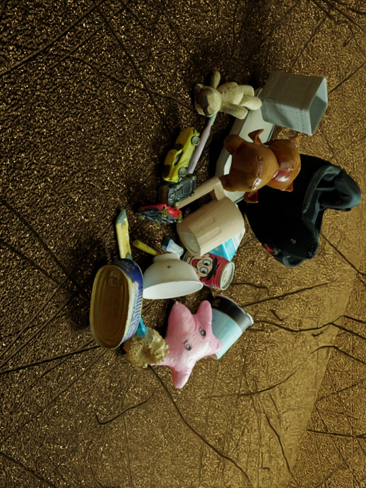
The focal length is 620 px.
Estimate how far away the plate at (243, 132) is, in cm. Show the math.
Edges: (261, 88), (234, 202)
Physical size across the line of sight ≈ 24.8 cm
Size in the image = √((261 - 234)² + (202 - 88)²) = 117 px
Distance = focal length × physical size / size in the image = 620 × 24.8 / 117 = 131.4 cm
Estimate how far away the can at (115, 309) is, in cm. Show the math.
Edges: (119, 259), (112, 348)
Physical size across the line of sight ≈ 14.7 cm
Size in the image = √((119 - 112)² + (348 - 259)²) = 89 px
Distance = focal length × physical size / size in the image = 620 × 14.7 / 89 = 102.4 cm
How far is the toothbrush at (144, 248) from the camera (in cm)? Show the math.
Edges: (132, 243), (184, 250)
Physical size across the line of sight ≈ 9.7 cm
Size in the image = √((184 - 132)² + (250 - 243)²) = 52 px
Distance = focal length × physical size / size in the image = 620 × 9.7 / 52 = 115.7 cm
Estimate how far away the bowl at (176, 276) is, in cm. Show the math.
Edges: (143, 284), (203, 284)
Physical size across the line of sight ≈ 11.0 cm
Size in the image = 203 - 143 = 60 px
Distance = focal length × physical size / size in the image = 620 × 11.0 / 60 = 113.7 cm
